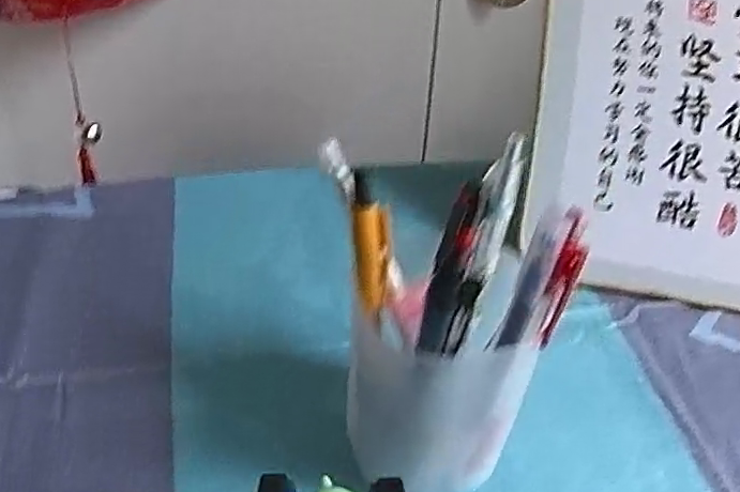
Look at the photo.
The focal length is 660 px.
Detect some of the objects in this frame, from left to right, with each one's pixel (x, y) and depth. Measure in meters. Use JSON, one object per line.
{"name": "orange pen", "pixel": [370, 219], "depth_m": 0.233}
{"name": "black pen", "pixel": [442, 307], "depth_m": 0.196}
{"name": "black pen", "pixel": [470, 289], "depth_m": 0.192}
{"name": "red pen", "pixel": [571, 263], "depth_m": 0.199}

